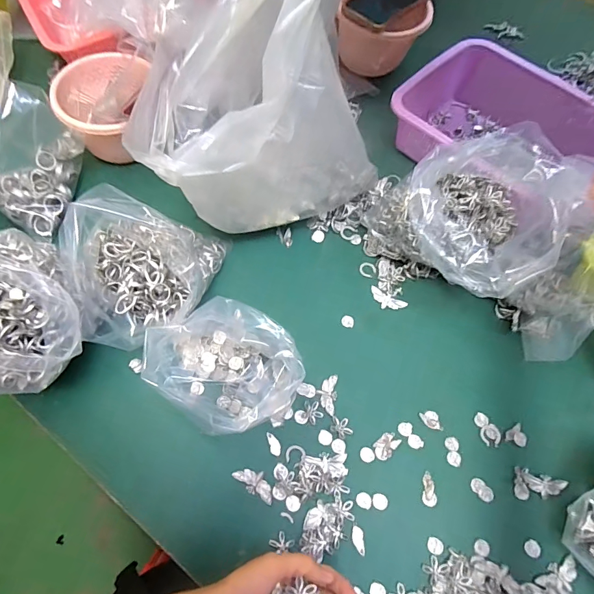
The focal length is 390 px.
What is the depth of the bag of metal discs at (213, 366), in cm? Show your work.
Edge pixels: (155, 326), (272, 420)
True size ≈ 16.1 cm
Apparent size = √((272 - 155)² + (420 - 326)²) = 150 px
Depth = focal length · true size / apparent size = 390 · 16.1 / 150 = 41.9 cm
